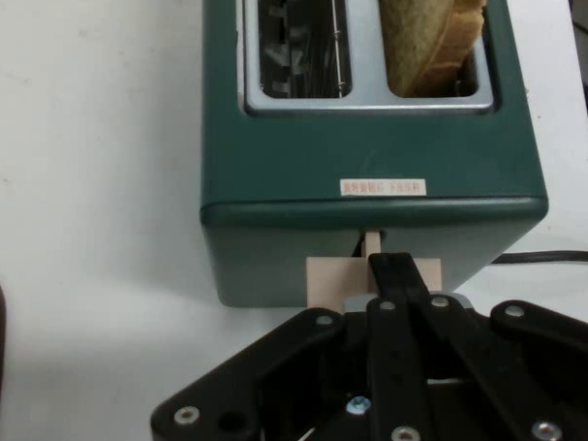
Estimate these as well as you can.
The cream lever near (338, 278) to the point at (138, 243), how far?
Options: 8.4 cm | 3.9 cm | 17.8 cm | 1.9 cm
17.8 cm
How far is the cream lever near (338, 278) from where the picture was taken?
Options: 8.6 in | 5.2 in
8.6 in
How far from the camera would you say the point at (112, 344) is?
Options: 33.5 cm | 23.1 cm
33.5 cm
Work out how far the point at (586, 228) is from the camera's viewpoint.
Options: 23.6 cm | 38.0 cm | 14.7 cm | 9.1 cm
38.0 cm
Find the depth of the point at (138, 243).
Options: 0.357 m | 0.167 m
0.357 m
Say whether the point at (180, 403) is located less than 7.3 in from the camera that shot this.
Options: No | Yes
Yes
